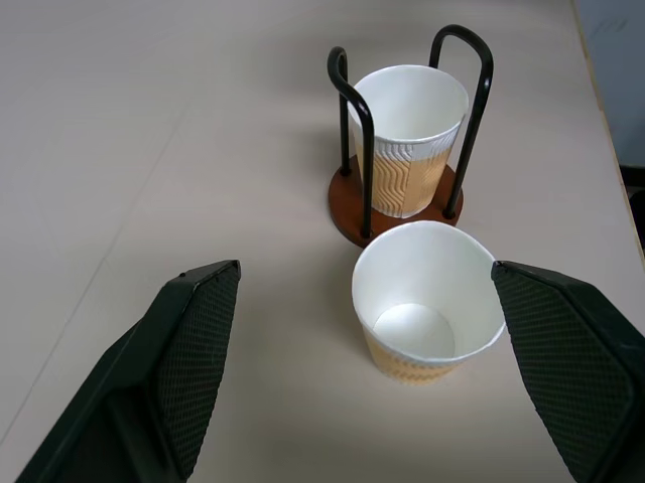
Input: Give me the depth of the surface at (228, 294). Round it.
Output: 10 cm
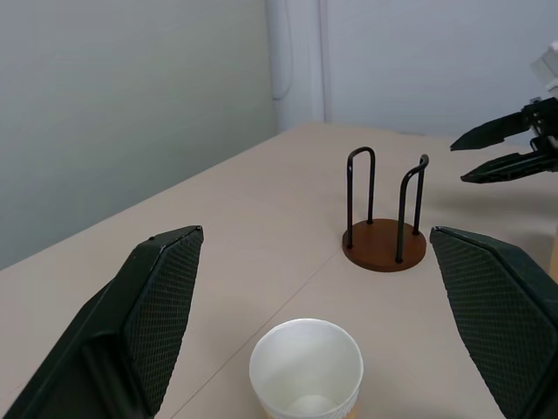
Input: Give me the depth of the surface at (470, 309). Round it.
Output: 8 cm
